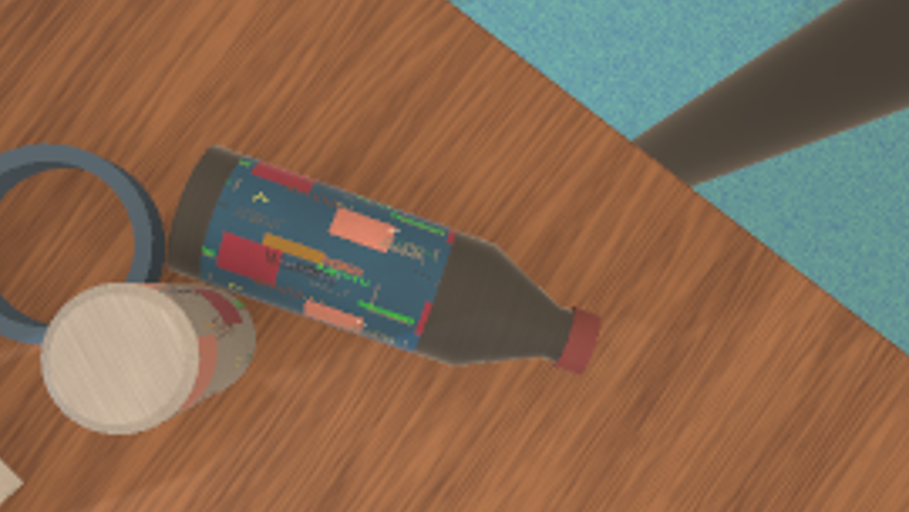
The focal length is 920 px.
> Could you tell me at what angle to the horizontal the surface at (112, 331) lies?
0 degrees.
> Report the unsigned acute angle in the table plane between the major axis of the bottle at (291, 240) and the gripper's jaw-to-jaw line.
21 degrees.
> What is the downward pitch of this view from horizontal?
86 degrees.
